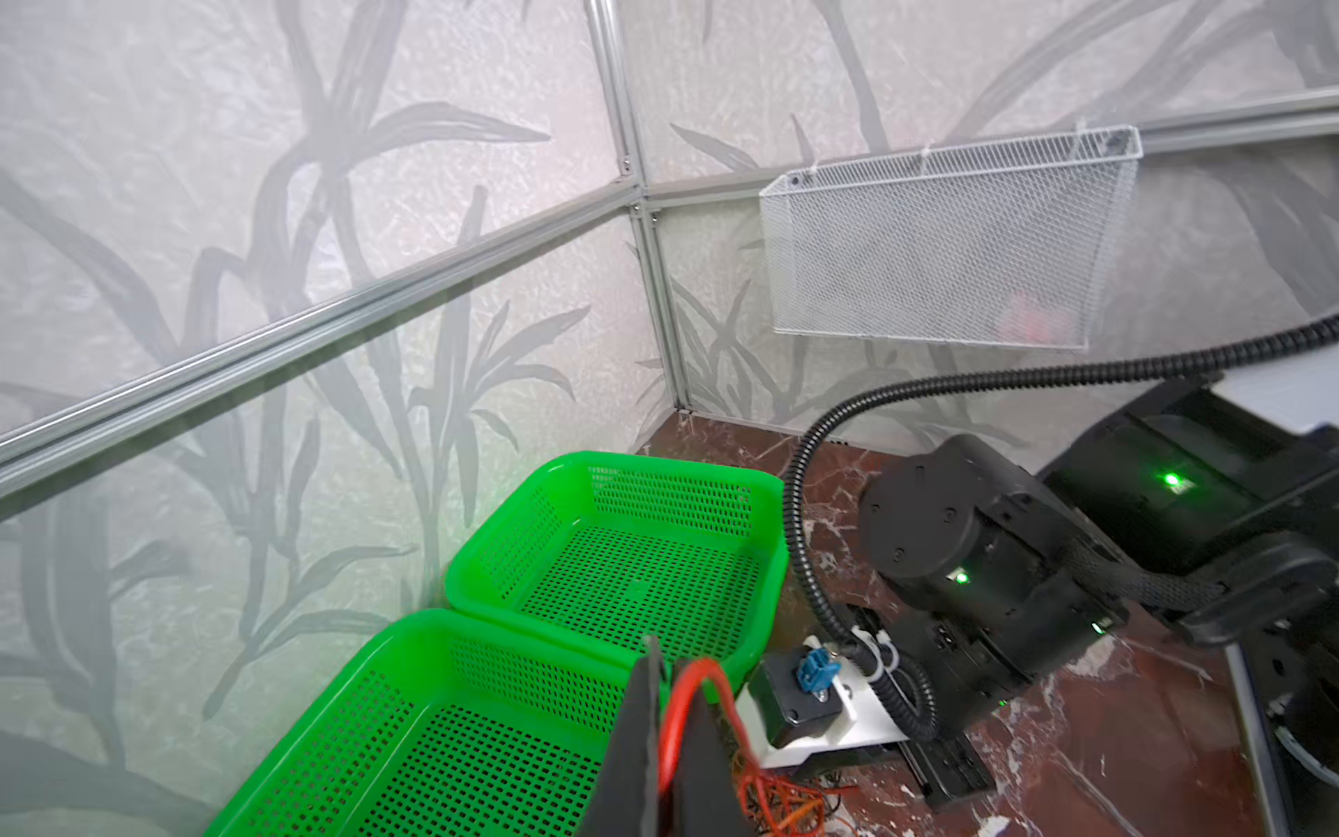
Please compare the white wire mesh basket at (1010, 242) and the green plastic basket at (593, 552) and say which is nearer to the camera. The white wire mesh basket is nearer the lens.
